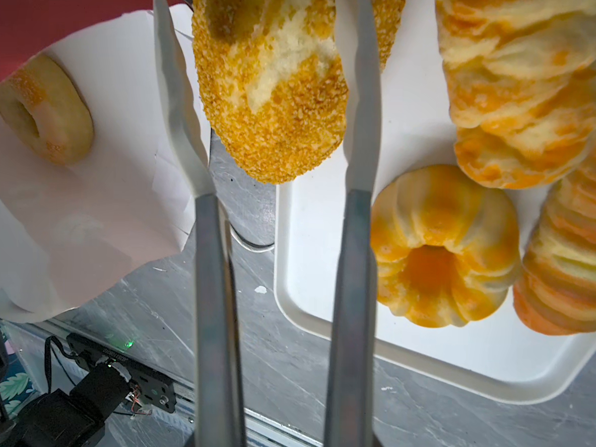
Query: Splitting the photo down the middle, which half would be wrong to throw away if the seeded bagel is needed, left or right?
Result: Left.
Query: Suppose the seeded bagel and the seeded loaf trade spots. Would the seeded bagel then be the one farther right in the image?
Result: Yes.
